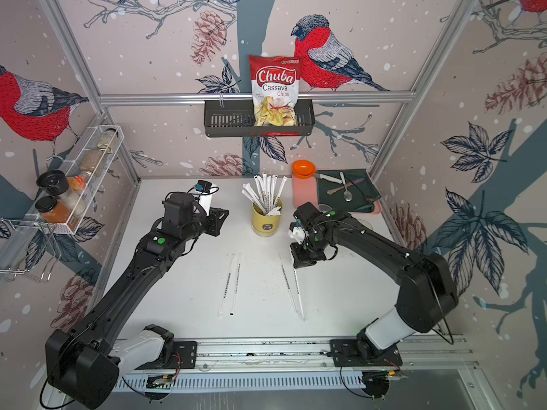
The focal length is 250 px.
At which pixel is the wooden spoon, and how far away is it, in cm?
(329, 192), 115.9 cm
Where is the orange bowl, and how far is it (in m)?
(301, 169), 1.204 m
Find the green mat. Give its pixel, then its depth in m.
(357, 192), 1.154 m
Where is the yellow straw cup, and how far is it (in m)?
(264, 226), 0.940 m
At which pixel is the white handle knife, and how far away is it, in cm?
(321, 175), 121.8 cm
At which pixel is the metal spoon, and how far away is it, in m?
(348, 196), 1.146 m
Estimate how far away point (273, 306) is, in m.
0.84
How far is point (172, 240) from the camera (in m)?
0.55
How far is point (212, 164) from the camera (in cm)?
123.4
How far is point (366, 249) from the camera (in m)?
0.53
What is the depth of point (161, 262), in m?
0.51
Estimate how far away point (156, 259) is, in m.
0.51
